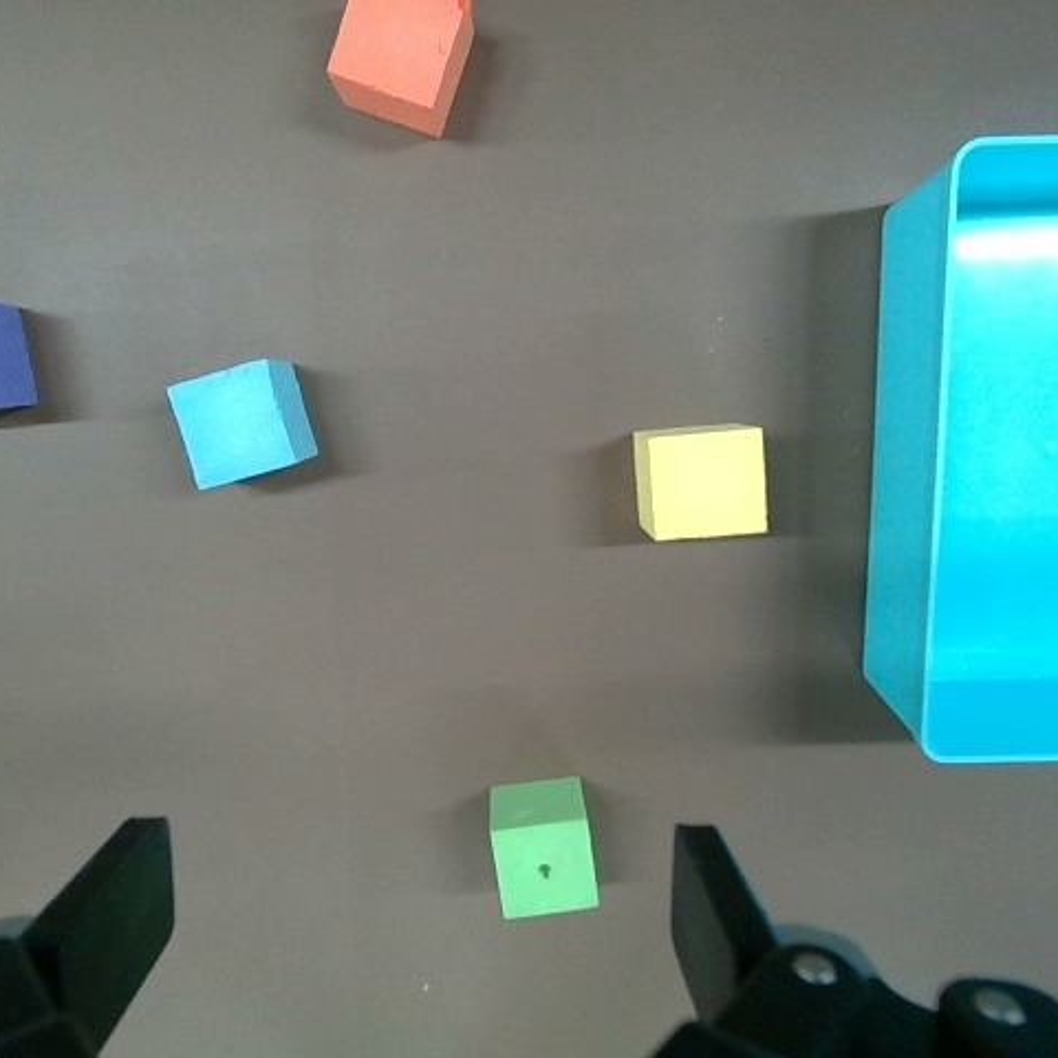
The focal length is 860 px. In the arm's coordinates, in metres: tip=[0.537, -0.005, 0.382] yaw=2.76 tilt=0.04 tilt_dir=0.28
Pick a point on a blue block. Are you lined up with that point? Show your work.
Blue block: at (243, 419)
Where the gripper would land: (481, 541)
Offset right in the picture ~ -0.131 m
Offset up in the picture ~ 0.080 m
Picture right, in the arm's axes = (cos(yaw), sin(yaw)) = (cos(2.76), sin(2.76)) = (-0.928, 0.372)
Picture up, in the arm's axes = (-sin(yaw), cos(yaw)) = (-0.372, -0.928)
Move = offset right * picture right + offset up * picture up = -0.131 * (-0.928, 0.372) + 0.080 * (-0.372, -0.928) = (0.092, -0.123) m
New position = tip + move = (0.537, -0.005) + (0.092, -0.123) = (0.629, -0.128) m
Length of the move = sqrt(0.092**2 + (-0.123)**2) = 0.154 m
Lined up (within 0.02 m)? 0.154 >= 0.02, so no
